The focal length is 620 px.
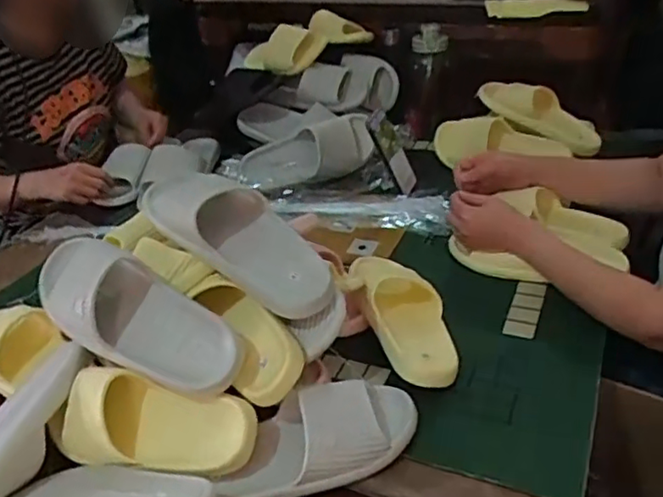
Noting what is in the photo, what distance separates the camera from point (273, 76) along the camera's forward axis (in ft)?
4.411

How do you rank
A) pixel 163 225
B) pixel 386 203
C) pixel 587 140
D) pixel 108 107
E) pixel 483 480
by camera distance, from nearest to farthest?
pixel 483 480 → pixel 163 225 → pixel 386 203 → pixel 587 140 → pixel 108 107

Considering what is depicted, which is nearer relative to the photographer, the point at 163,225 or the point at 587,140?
the point at 163,225

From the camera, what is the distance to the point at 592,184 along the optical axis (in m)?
1.042

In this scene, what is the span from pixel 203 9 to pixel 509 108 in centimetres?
89.5

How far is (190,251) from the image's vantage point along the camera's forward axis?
757 mm

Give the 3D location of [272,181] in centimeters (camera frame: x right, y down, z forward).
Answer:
(-11.4, -12.9, 120.3)

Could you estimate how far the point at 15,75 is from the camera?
1263mm

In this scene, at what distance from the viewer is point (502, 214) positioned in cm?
88.7

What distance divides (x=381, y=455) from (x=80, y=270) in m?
0.383

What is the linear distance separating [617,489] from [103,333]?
68.3 cm

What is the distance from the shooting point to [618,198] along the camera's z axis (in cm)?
105.0

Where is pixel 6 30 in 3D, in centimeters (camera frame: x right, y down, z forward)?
(-66.6, -44.5, 127.5)

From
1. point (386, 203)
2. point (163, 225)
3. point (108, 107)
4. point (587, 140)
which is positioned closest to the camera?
point (163, 225)

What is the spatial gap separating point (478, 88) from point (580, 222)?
1.494 ft

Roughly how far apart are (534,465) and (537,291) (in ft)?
0.956

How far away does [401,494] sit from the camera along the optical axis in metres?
0.634

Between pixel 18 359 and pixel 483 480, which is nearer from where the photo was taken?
pixel 483 480

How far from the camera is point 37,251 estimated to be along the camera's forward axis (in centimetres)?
112.9

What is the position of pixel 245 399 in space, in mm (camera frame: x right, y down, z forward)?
(-94, 165, 677)

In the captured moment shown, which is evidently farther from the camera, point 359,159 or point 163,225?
point 359,159

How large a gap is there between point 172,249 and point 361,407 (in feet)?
0.983

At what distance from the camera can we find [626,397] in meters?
0.809
